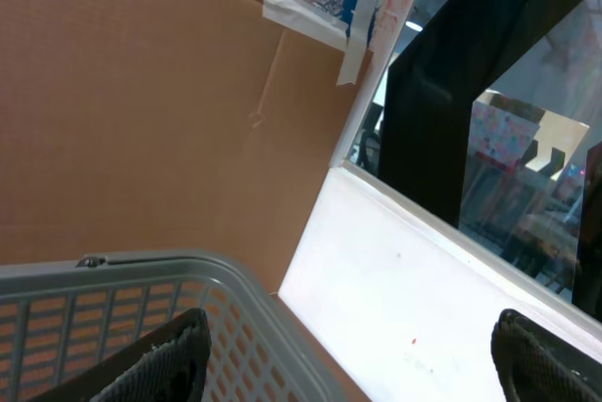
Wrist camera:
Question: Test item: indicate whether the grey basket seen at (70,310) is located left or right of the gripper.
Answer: left

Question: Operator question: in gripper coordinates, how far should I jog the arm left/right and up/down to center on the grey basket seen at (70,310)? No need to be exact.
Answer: 29 centimetres left, 19 centimetres down

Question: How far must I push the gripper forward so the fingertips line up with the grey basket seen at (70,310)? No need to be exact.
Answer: 21 centimetres

